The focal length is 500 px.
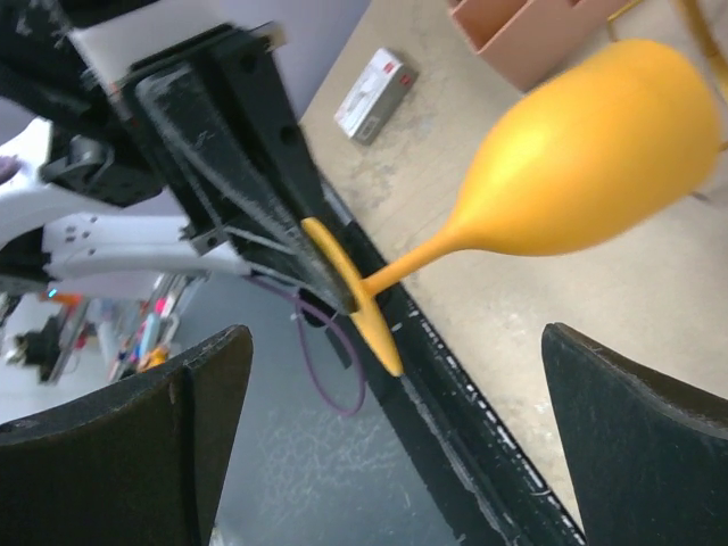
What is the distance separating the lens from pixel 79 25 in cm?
19.3

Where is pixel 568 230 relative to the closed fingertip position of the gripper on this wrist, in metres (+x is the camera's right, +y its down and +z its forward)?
(0.074, -0.035, 0.049)

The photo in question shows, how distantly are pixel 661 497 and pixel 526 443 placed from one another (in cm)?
40.2

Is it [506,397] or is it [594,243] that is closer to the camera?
[594,243]

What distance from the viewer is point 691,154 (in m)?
0.192

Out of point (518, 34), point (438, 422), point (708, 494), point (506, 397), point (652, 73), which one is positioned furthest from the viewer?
point (438, 422)

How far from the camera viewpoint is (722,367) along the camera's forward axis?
1.136ft

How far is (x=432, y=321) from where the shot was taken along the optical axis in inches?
21.54

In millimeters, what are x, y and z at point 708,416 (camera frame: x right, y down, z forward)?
(55, 23, 73)

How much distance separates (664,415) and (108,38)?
221 millimetres

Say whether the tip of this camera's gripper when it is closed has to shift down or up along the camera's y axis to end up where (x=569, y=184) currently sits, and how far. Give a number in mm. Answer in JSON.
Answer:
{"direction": "up", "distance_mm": 52}

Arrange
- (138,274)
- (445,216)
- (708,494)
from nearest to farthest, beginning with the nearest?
1. (708,494)
2. (445,216)
3. (138,274)

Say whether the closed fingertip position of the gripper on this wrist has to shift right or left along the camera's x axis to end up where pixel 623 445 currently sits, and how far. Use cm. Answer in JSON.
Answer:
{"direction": "right", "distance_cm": 4.0}

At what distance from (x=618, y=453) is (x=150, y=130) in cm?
20.6

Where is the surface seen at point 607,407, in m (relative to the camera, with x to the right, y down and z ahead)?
(0.051, 0.028, 0.099)

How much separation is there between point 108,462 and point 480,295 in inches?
18.03

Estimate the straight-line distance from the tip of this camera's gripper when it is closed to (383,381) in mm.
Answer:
443

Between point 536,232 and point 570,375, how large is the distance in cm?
9.2

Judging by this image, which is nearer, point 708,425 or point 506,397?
point 708,425

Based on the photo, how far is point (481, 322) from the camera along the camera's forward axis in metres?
0.503

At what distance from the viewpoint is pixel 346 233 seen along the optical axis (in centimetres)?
67.2

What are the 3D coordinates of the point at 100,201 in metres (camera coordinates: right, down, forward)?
(-0.180, -0.049, 0.353)

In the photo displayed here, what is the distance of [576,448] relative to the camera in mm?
118

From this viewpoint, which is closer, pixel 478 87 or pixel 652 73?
pixel 652 73

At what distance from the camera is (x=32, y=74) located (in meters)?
0.243

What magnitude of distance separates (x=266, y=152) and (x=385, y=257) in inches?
15.82

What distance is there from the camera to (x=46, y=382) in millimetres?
1551
